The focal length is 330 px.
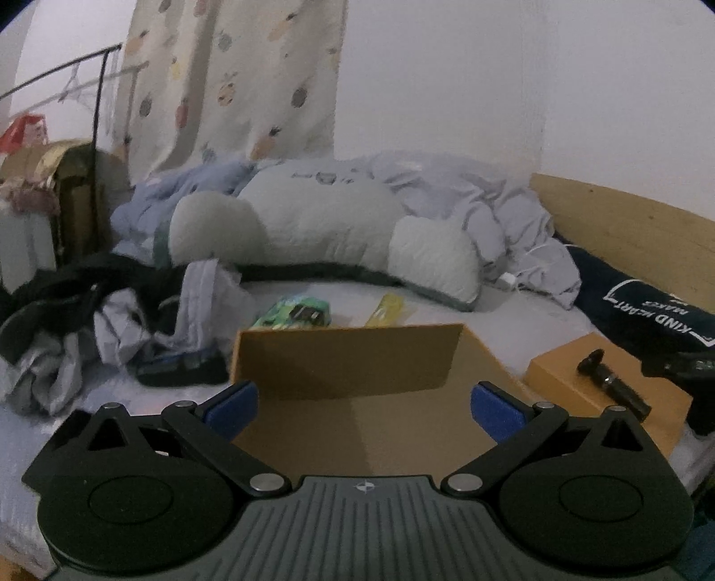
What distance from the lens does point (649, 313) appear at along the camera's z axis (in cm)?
62.0

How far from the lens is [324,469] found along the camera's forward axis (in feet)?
1.090

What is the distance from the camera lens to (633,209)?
2.918 ft

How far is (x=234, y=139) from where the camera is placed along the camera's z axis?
1.234 metres

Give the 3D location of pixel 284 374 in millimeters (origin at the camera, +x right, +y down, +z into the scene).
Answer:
(-104, 82, 394)

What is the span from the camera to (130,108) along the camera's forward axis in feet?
3.419

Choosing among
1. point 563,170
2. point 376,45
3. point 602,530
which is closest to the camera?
point 602,530

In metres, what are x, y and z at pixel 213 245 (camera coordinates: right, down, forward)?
(-0.302, -0.119, 0.589)

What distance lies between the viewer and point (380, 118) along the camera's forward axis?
1.303 metres

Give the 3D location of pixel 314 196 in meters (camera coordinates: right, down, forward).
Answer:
(-0.130, -0.258, 0.751)

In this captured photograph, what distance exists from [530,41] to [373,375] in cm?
184.0

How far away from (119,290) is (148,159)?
1121 mm

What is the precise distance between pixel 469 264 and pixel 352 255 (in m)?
0.274

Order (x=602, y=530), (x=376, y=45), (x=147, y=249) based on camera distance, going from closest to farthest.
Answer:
(x=602, y=530) < (x=147, y=249) < (x=376, y=45)

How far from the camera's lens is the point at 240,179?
2.684 ft

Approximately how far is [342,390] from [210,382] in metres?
0.190

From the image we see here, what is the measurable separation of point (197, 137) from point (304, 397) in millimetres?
1338

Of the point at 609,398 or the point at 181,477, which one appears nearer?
the point at 181,477

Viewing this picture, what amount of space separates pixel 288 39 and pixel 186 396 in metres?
1.452

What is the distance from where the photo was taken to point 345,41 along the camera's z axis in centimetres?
112.4

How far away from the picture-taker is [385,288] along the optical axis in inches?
33.08

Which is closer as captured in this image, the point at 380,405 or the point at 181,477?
the point at 181,477

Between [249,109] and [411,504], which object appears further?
[249,109]
